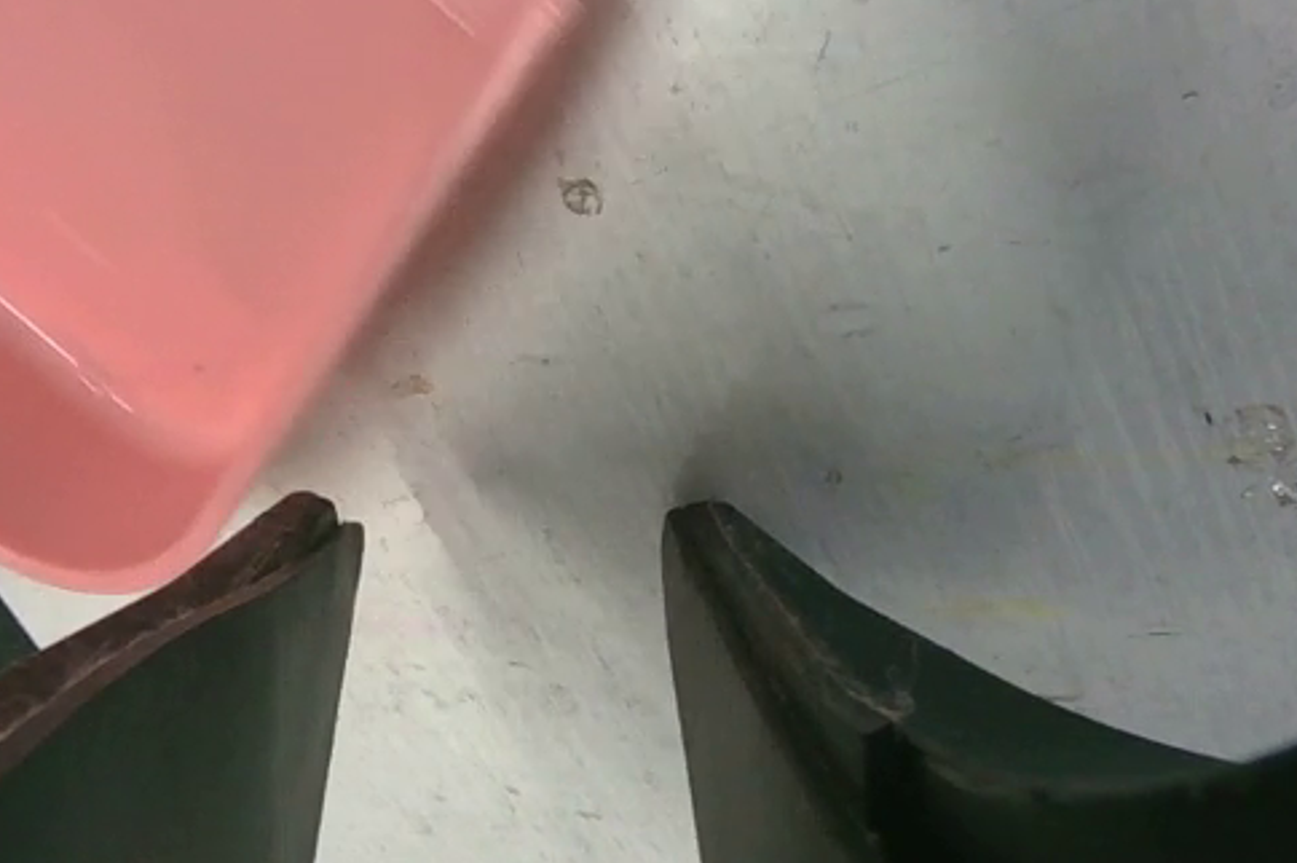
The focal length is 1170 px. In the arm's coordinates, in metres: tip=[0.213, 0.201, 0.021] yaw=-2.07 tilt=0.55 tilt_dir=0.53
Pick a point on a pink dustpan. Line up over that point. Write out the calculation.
Pink dustpan: at (30, 38)
Spot straight below the gripper: (549, 469)
Offset right in the image ≈ -0.075 m
Offset up in the image ≈ 0.049 m
Image right, in the arm's axes = (cos(yaw), sin(yaw)) = (cos(-2.07), sin(-2.07)) = (-0.479, -0.878)
Image up, in the arm's axes = (-sin(yaw), cos(yaw)) = (0.878, -0.479)
Move = offset right × image right + offset up × image up = -0.075 × (-0.479, -0.878) + 0.049 × (0.878, -0.479) = (0.079, 0.042) m
Target = tip + move = (0.213, 0.201) + (0.079, 0.042) = (0.292, 0.243) m
Length of the move = √(0.079² + 0.042²) = 0.089 m
Lined up before the move (within 0.02 m)? 0.089 ≥ 0.02, so no
